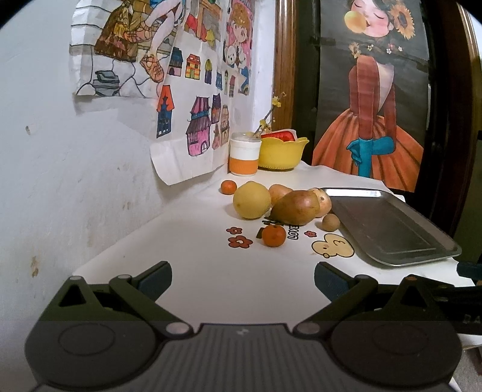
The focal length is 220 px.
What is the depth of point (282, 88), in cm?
72.3
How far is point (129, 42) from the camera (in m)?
0.186
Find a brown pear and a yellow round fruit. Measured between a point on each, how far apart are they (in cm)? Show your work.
Brown pear: pixel (298, 207), depth ≈ 30.9 cm
Yellow round fruit: pixel (251, 199), depth ≈ 32.2 cm
Gap in the image plane ≈ 6.6 cm
Depth gap = 32.2 − 30.9 = 1.3 cm
Total distance = √(gap in the image plane² + depth gap²) = √(6.6² + 1.3²) = 6.7 cm
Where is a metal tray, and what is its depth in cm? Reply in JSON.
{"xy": [389, 230], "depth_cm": 32.5}
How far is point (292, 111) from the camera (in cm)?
75.1
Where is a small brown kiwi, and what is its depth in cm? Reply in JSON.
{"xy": [330, 223], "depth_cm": 31.4}
